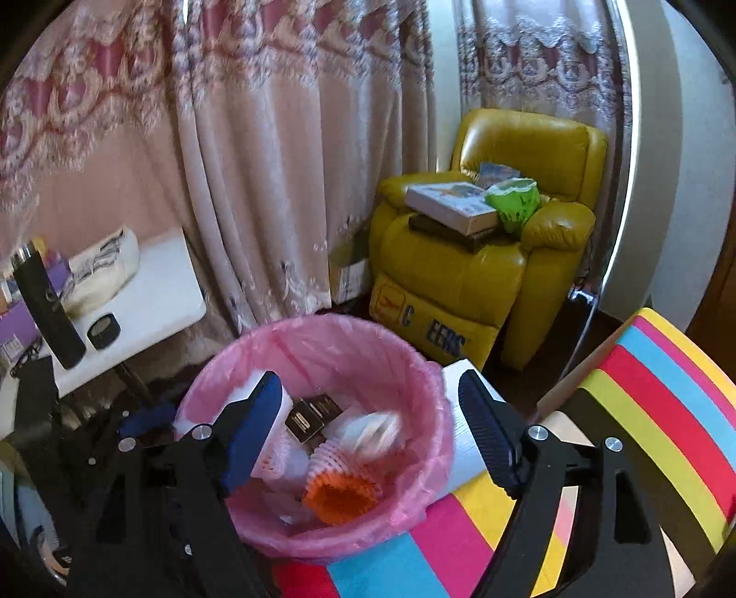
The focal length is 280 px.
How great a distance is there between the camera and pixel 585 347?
45.00 inches

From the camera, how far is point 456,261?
94.0 centimetres

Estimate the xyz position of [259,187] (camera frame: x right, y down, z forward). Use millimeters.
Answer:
(-393, -414, 887)

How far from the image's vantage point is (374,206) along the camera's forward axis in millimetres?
1410

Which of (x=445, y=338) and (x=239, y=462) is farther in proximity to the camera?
(x=445, y=338)

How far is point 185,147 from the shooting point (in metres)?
0.607

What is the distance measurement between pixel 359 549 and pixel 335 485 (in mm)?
70

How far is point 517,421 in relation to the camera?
7.8 cm

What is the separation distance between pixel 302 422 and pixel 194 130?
835 millimetres

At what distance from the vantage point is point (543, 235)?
0.750 m

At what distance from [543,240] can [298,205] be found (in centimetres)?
90.8

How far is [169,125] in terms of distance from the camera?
23.12 inches

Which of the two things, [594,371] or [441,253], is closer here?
[594,371]

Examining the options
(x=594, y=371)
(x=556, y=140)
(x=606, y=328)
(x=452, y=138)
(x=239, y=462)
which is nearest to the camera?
(x=239, y=462)

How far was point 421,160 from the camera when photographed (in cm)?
138.6

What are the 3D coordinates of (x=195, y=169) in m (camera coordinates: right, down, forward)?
(-0.525, -0.404, 0.661)

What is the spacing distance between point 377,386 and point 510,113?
1.586 m
